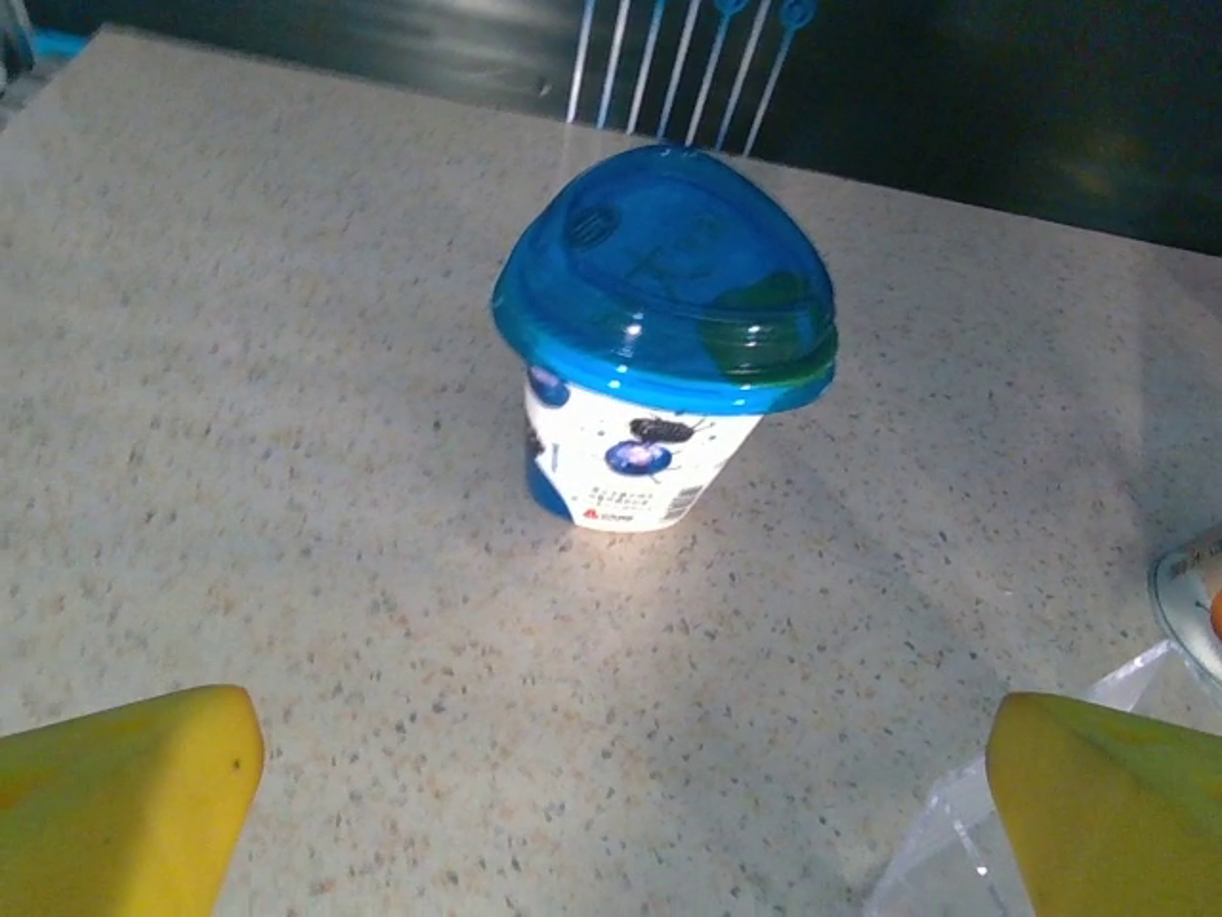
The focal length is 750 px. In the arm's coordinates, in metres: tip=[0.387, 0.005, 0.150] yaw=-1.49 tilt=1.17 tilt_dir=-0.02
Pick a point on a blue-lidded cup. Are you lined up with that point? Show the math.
Blue-lidded cup: pixel (659, 344)
Where the gripper would land if lowered vertically: (506, 903)
Error right in the picture ≈ 0.018 m
Error up in the picture ≈ 0.113 m
Picture right, in the arm's axes = (cos(yaw), sin(yaw)) = (cos(-1.49), sin(-1.49)) = (0.081, -0.997)
Picture up, in the arm's axes = (-sin(yaw), cos(yaw)) = (0.997, 0.081)
Move = error right * picture right + error up * picture up = 0.018 * (0.081, -0.997) + 0.113 * (0.997, 0.081) = (0.114, -0.009) m
Target = tip + move = (0.387, 0.005) + (0.114, -0.009) = (0.501, -0.004) m
Distance to move = sqrt(0.114^2 + (-0.009)^2) = 0.114 m
Lined up (within 0.02 m)? 0.114 >= 0.02, so no
